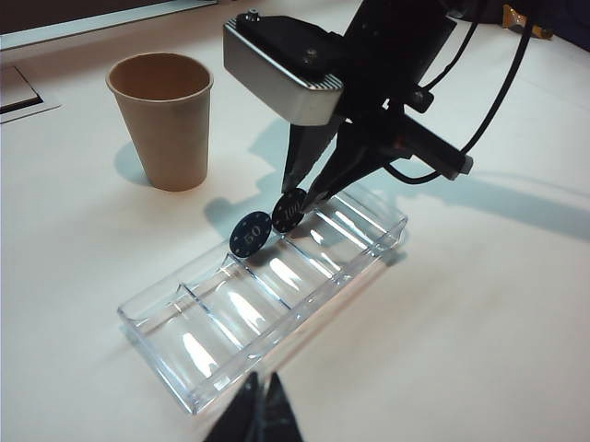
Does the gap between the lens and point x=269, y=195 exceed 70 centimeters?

no

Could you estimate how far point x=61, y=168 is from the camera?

36.6 centimeters

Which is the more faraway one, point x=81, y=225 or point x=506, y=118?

point x=506, y=118

